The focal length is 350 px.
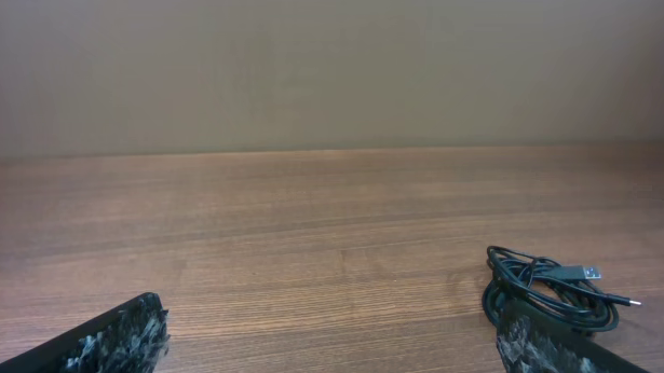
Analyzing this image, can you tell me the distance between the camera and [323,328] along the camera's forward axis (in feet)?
0.974

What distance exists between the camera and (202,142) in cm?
60.8

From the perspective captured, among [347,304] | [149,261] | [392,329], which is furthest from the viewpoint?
[149,261]

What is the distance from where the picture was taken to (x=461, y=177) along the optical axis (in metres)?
0.552

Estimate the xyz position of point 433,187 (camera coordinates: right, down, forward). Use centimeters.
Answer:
(15.1, 0.1, 52.1)

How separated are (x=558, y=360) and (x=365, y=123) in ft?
1.910

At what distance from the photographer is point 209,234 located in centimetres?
40.6

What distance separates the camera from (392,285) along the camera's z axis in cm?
34.4

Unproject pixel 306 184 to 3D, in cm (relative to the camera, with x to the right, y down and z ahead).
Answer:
(-3.8, -0.2, 51.6)

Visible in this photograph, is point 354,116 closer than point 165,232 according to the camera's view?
No

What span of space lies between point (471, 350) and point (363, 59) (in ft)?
1.495

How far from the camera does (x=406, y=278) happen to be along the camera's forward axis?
35.2 cm

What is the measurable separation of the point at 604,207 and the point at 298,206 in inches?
16.91

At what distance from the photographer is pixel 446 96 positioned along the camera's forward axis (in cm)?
62.9

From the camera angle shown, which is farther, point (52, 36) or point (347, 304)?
point (52, 36)

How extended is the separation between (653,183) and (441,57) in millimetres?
400

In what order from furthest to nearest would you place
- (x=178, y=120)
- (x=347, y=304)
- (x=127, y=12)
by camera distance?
(x=178, y=120) → (x=127, y=12) → (x=347, y=304)

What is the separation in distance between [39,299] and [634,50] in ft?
3.118

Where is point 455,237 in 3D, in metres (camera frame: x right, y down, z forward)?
(0.147, 0.061, 0.414)

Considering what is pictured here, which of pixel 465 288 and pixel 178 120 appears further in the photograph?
pixel 178 120

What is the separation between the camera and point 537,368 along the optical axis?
7.9cm

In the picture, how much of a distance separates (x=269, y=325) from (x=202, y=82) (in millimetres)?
414

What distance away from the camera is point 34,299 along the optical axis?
31.6 cm
